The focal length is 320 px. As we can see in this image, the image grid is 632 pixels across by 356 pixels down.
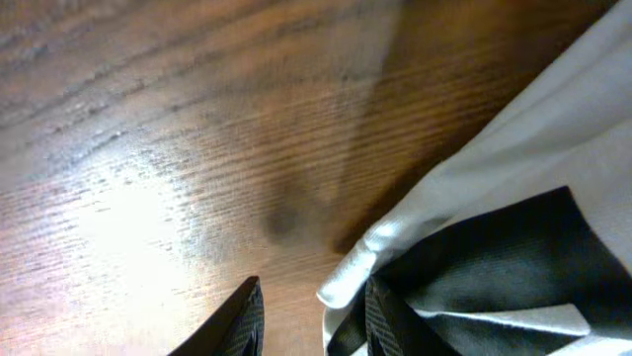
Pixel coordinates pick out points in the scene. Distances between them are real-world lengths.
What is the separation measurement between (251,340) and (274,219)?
0.032 meters

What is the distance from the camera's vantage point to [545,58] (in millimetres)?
71

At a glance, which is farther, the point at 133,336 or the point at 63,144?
the point at 133,336

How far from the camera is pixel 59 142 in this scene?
7.0 cm

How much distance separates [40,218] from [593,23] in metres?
0.138

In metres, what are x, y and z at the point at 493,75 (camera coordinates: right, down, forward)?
(0.040, -0.024, 0.073)

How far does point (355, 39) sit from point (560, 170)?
56mm

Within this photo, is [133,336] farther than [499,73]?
Yes

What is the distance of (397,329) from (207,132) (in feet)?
0.192

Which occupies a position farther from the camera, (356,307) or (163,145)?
(356,307)

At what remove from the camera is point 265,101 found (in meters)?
0.070

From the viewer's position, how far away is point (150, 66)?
63mm

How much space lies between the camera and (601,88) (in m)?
0.067

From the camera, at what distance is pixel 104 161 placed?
0.244ft

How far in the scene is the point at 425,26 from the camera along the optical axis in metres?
0.064

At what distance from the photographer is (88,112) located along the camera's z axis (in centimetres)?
6.7

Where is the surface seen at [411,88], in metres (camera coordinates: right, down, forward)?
(0.021, -0.020, 0.072)
